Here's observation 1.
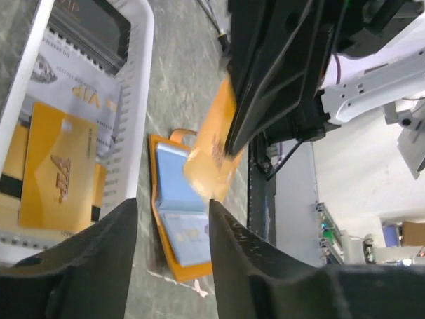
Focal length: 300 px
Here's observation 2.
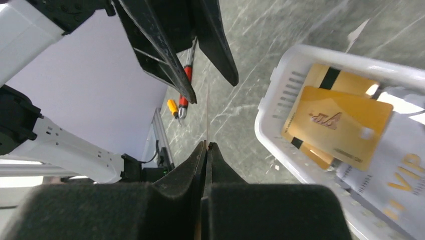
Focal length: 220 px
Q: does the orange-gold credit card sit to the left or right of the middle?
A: right
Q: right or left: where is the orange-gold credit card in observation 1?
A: left
